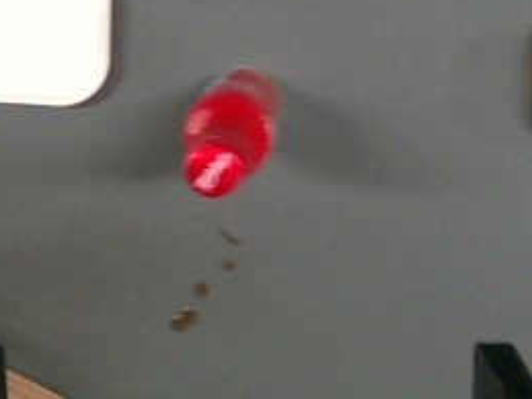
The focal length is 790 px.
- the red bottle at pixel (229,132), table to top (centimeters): 18.5
